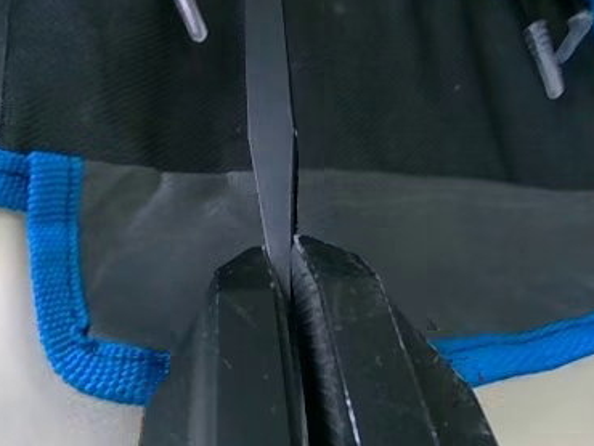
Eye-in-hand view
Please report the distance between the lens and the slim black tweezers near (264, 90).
11.7 centimetres.

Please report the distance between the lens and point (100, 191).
12.2 centimetres.

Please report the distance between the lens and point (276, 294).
7.7 centimetres.

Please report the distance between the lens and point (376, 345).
6.9 centimetres.

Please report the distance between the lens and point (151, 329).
11.5 centimetres.

